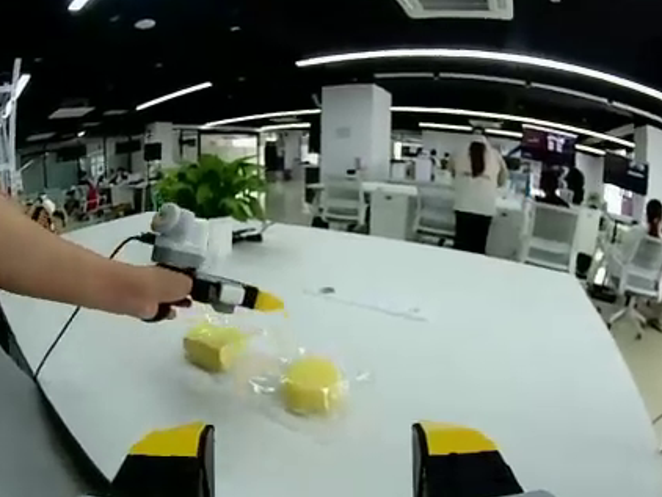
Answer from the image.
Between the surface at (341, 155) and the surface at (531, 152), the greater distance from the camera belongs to the surface at (341, 155).
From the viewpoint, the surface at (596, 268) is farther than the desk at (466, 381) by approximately 2.78 metres.
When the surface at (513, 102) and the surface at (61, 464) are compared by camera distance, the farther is the surface at (513, 102).
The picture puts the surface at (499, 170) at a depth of 2.49 metres.
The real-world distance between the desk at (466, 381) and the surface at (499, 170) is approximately 2.54 metres.
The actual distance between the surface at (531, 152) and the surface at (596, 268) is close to 1.86 metres.
